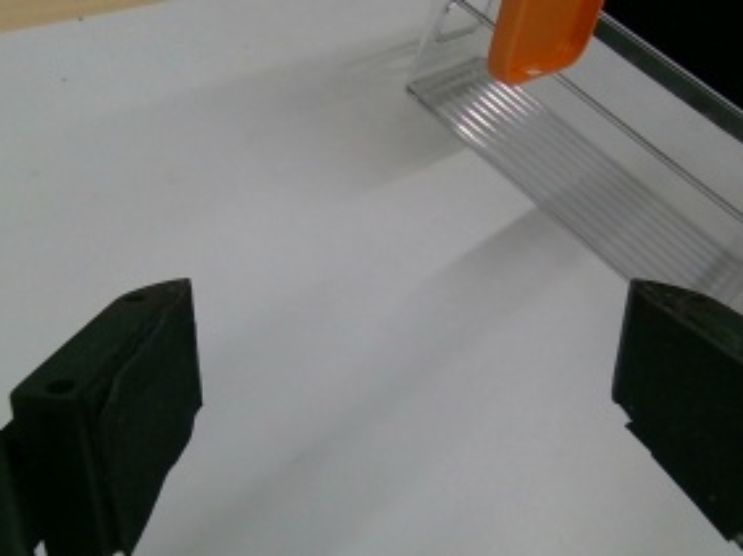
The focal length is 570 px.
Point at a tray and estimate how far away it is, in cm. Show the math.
Position in the image: (631, 169)
Edge pixels: (574, 232), (686, 74)
Span in pixels = sqrt((686 - 574)^2 + (232 - 74)^2) = 194 px
Physical span ≈ 12.8 cm
Distance = focal length * physical span / span in pixels = 570 * 12.8 / 194 = 37.6 cm
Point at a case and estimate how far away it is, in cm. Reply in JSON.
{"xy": [536, 32], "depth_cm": 25.0}
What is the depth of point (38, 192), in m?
0.269
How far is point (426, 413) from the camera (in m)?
0.256
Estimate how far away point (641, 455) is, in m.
0.274
